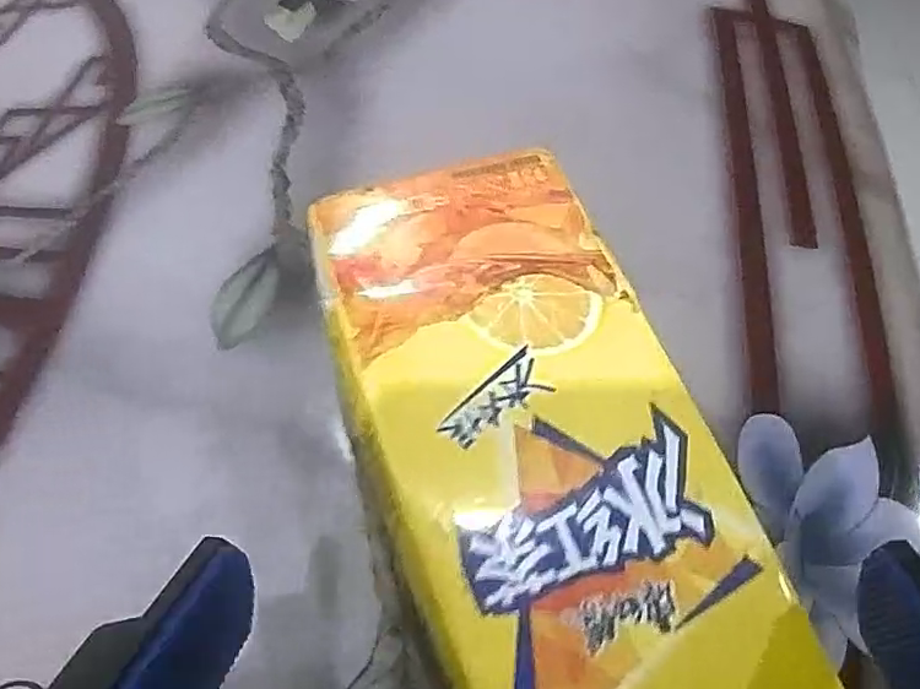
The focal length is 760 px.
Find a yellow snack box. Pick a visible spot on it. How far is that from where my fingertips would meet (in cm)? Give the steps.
Where the fingertips would meet: pixel (560, 548), depth ~ 12.9 cm
Yellow snack box: pixel (624, 640), depth ~ 10.5 cm
Ahead = object depth - fingertip depth = 10.5 - 12.9 = -2.4 cm
Right of the fingertips ~ 0.9 cm
Down from the fingertips ~ 0.8 cm
Total distance = sqrt(ahead**2 + right**2 + down**2) = sqrt((-2.4)**2 + 0.9**2 + 0.8**2) = 2.7 cm
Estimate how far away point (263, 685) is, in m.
0.130
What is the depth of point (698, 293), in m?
0.191
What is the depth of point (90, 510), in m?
0.145
